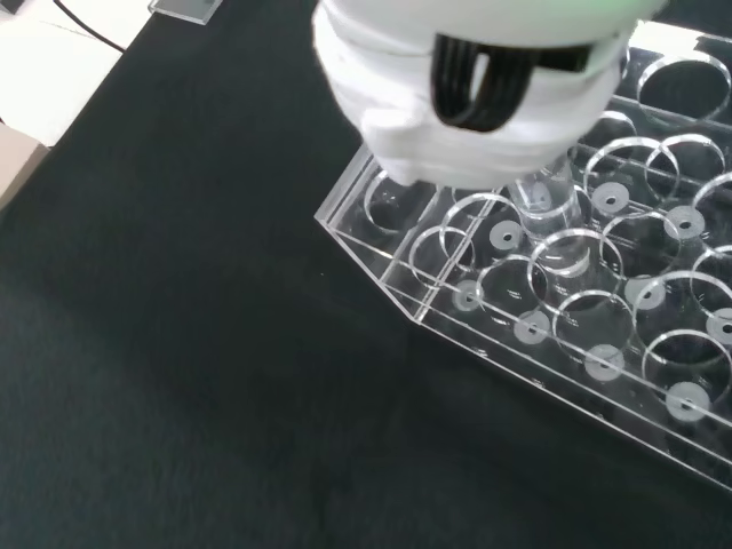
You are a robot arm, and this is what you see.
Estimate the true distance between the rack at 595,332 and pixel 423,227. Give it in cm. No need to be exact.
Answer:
6 centimetres
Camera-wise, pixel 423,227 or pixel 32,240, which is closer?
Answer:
pixel 423,227
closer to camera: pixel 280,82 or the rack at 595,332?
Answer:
the rack at 595,332
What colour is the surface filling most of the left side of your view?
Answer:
Very dark, nearly black
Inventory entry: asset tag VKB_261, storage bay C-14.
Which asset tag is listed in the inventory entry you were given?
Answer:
VKB_261
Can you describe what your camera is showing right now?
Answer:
A clear plastic rack with rows of round holes sits on a dark surface, with a clear tube standing in it. A white device with a black part hangs over the rack from the top of the view. Some pale objects and a thin dark cable are visible in the top left corner.
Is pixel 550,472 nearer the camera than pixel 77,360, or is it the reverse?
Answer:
pixel 550,472
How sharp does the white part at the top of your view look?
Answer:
It looks somewhat blurry and out of focus.
